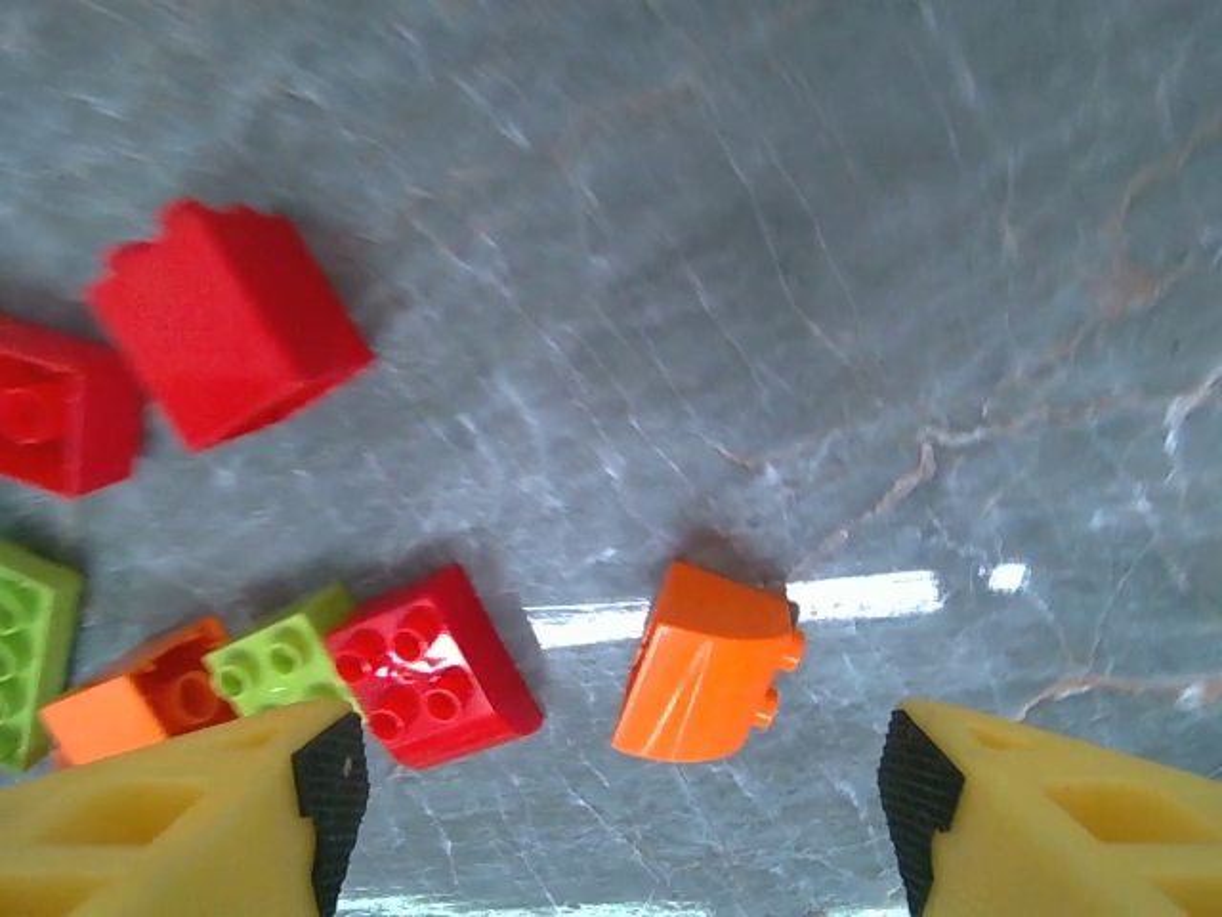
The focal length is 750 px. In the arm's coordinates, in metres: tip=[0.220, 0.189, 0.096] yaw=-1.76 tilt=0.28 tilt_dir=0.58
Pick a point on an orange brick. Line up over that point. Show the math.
Orange brick: pixel (705, 661)
Where the gripper would land: (691, 517)
Offset right in the image ≈ 0.006 m
Offset up in the image ≈ -0.020 m
Image right, in the arm's axes = (cos(yaw), sin(yaw)) = (cos(-1.76), sin(-1.76)) = (-0.188, -0.982)
Image up, in the arm's axes = (-sin(yaw), cos(yaw)) = (0.982, -0.188)
Move = offset right × image right + offset up × image up = 0.006 × (-0.188, -0.982) + (-0.020) × (0.982, -0.188) = (-0.021, -0.002) m
New position = tip + move = (0.220, 0.189) + (-0.021, -0.002) = (0.199, 0.187) m
Length of the move = √((-0.021)² + (-0.002)²) = 0.021 m
Already lined up (within 0.02 m)? 0.021 ≥ 0.02, so no
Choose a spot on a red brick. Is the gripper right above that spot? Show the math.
Red brick: pixel (430, 665)
Where the gripper would land: (691, 517)
Offset right in the image ≈ -0.058 m
Offset up in the image ≈ -0.032 m
Image right, in the arm's axes = (cos(yaw), sin(yaw)) = (cos(-1.76), sin(-1.76)) = (-0.188, -0.982)
Image up, in the arm's axes = (-sin(yaw), cos(yaw)) = (0.982, -0.188)
Move = offset right × image right + offset up × image up = -0.058 × (-0.188, -0.982) + (-0.032) × (0.982, -0.188) = (-0.021, 0.063) m
New position = tip + move = (0.220, 0.189) + (-0.021, 0.063) = (0.199, 0.252) m
Length of the move = √((-0.021)² + 0.063²) = 0.066 m
Lined up (within 0.02 m)? 0.066 ≥ 0.02, so no
